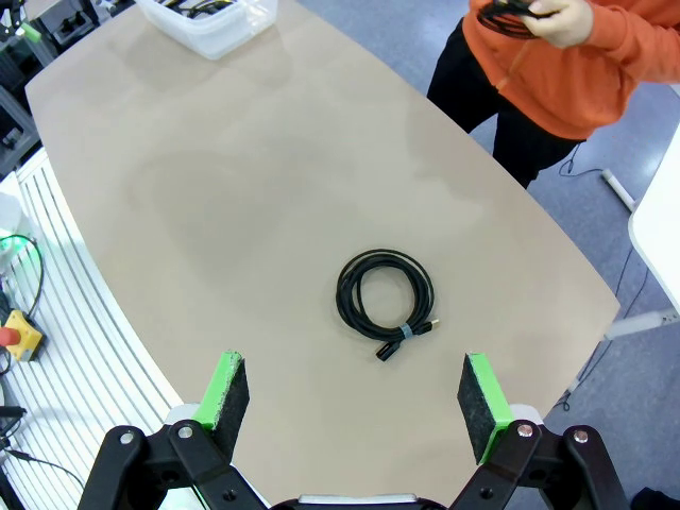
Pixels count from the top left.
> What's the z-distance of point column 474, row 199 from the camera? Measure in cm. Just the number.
56.5
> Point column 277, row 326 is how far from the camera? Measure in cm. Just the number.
50.1
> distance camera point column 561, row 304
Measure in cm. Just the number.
52.3
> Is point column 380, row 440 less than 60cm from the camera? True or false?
true
